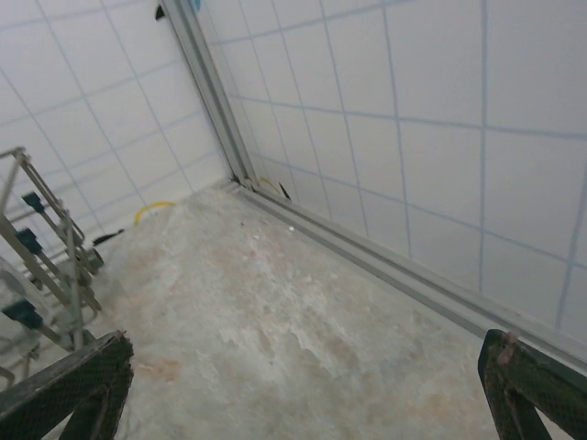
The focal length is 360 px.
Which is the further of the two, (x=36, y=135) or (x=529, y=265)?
(x=36, y=135)

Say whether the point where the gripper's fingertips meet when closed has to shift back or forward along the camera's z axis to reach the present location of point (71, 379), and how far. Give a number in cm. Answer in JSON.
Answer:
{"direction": "back", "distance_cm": 2.3}

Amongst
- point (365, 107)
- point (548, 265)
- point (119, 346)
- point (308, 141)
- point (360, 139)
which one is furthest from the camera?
point (308, 141)

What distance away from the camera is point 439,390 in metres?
0.218

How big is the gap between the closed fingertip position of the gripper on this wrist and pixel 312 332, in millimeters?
194

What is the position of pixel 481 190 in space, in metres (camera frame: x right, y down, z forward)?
(0.139, -0.023, 0.268)

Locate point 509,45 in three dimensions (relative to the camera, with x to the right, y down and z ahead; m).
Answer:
(0.122, -0.101, 0.204)

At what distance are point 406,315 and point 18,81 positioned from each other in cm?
53.6

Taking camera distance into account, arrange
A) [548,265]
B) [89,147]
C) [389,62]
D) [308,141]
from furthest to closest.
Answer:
[89,147], [308,141], [389,62], [548,265]

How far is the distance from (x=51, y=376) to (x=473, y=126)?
26.5cm

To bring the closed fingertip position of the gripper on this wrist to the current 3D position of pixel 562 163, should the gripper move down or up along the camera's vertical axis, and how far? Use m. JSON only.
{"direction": "up", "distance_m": 0.069}

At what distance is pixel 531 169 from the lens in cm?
22.9

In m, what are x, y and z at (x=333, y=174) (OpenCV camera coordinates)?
(0.043, -0.055, 0.429)

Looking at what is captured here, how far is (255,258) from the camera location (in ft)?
1.262

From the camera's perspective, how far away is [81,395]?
0.246ft

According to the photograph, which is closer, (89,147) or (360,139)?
(360,139)

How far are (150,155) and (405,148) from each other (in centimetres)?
41.8

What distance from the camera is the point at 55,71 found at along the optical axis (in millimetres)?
469

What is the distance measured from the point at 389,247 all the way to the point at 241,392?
0.228 meters

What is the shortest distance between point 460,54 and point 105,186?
1.680ft

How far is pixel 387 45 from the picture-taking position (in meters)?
0.272

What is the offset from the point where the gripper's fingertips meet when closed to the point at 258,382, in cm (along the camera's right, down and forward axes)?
(-3.0, 8.2, 16.2)

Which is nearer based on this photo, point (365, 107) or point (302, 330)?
point (302, 330)

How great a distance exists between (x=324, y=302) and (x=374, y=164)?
0.478ft

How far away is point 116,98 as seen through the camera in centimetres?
51.7

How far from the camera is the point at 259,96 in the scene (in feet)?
1.575

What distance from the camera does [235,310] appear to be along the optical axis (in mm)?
327
